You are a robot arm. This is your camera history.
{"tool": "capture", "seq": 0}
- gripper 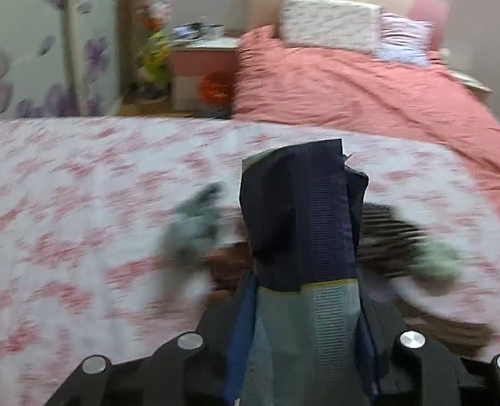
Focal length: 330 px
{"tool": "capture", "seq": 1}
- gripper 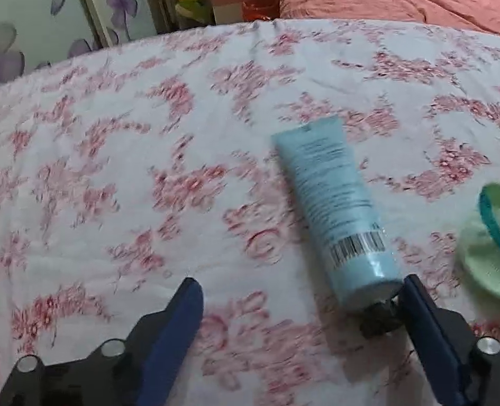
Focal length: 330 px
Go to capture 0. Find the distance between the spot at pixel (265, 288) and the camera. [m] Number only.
0.111

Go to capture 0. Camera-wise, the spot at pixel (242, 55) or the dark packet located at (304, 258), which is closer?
dark packet located at (304, 258)

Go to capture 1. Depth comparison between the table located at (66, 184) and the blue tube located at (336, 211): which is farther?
table

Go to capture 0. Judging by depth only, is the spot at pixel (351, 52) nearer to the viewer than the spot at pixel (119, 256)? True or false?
false

